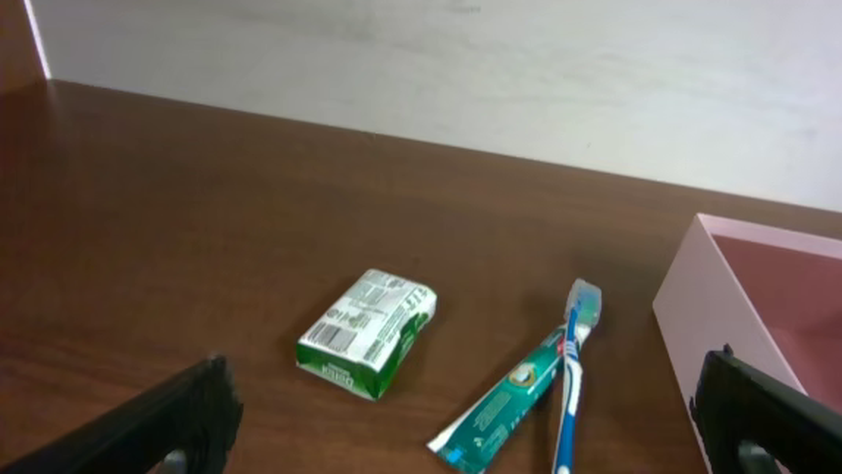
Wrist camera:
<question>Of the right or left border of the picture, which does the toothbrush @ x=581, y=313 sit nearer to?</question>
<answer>Right.</answer>
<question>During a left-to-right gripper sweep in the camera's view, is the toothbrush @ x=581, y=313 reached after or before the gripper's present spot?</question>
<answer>After.</answer>
